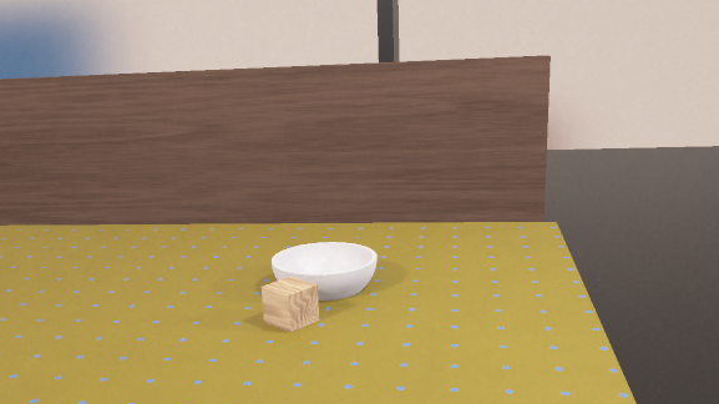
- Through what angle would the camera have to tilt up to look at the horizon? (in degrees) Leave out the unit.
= 14
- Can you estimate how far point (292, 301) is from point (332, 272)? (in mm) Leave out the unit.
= 135
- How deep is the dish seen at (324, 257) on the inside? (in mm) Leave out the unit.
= 25
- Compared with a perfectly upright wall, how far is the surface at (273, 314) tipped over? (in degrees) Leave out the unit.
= 0
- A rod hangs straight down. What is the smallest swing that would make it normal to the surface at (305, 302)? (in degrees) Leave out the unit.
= 90
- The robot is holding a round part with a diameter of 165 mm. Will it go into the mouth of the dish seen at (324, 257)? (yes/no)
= No
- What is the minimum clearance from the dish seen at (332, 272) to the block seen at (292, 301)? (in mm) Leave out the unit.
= 16
